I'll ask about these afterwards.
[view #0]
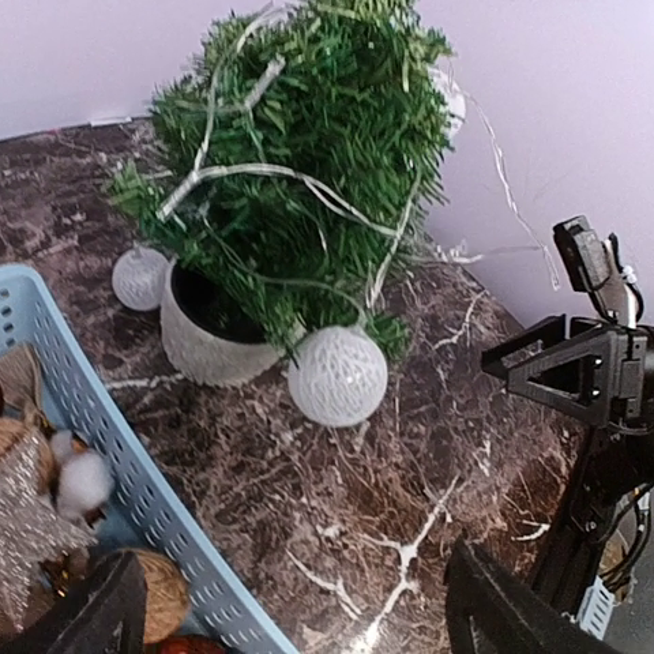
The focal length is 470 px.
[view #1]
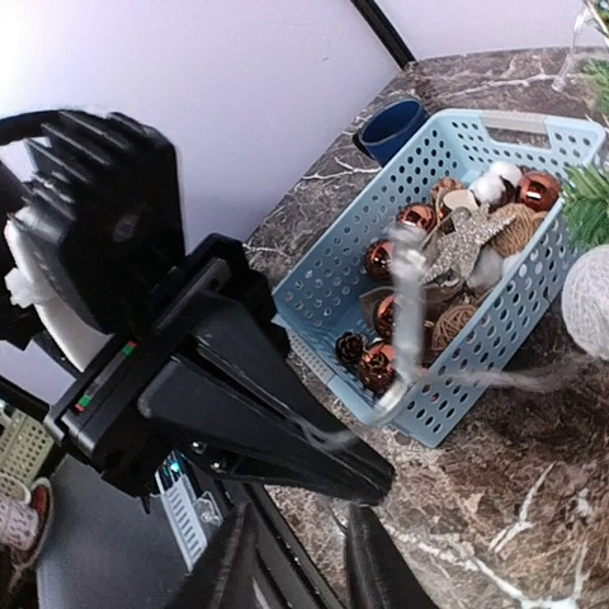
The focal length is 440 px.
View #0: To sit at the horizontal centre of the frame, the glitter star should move right.
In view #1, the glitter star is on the right.
